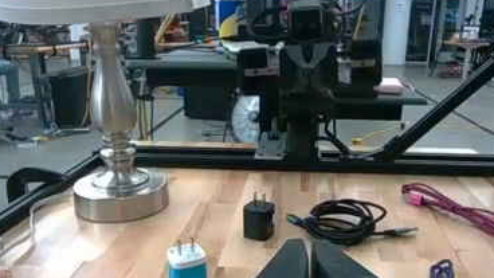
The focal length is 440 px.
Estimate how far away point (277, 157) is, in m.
0.820
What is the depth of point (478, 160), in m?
0.845
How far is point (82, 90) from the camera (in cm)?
421.9
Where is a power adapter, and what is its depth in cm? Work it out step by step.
Pixel: (258, 214)
Endpoints: (257, 239), (259, 200)
Size in the image = √((259 − 257)² + (239 − 200)²) = 39 px
Real size ≈ 4.9 cm
Distance from the camera = focal length × real size / size in the image = 440 × 4.9 / 39 = 55.3 cm
